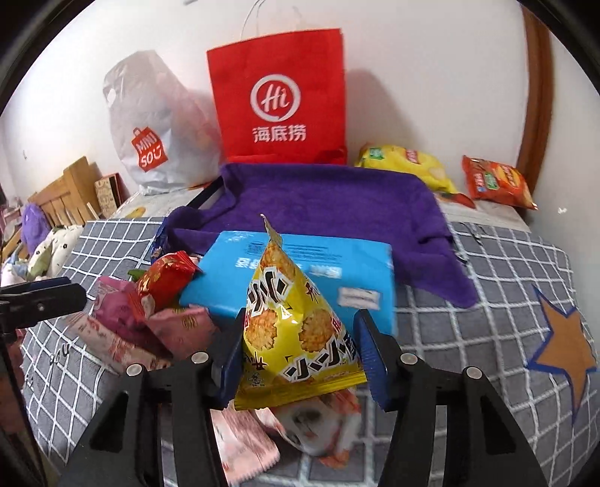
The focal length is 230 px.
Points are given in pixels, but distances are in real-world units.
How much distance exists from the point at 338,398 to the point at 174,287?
138mm

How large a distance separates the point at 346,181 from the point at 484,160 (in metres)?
0.341

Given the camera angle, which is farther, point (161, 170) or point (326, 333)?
point (161, 170)

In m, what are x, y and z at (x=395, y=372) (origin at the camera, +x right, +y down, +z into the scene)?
(0.032, 0.041, 0.069)

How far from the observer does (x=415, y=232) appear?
9.97 inches

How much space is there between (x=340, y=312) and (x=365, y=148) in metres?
0.360

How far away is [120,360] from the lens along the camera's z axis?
109 millimetres

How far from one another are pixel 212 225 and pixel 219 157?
7.89 inches

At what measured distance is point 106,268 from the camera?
0.261 meters

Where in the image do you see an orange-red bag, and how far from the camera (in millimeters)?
(494,182), 331 millimeters

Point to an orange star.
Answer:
(566, 344)

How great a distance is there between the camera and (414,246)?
241 mm

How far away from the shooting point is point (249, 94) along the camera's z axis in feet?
1.020

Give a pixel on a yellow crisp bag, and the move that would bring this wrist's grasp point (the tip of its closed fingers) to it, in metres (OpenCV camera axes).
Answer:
(408, 165), offset (0.184, -0.196, 0.229)

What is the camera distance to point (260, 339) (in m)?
0.086

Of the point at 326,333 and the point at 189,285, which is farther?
the point at 189,285

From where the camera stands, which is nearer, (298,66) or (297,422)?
(297,422)

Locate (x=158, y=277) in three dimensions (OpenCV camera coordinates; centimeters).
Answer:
(-11.0, 1.7, 14.8)

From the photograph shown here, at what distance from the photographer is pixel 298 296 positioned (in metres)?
0.082

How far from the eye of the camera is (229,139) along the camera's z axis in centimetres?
37.6
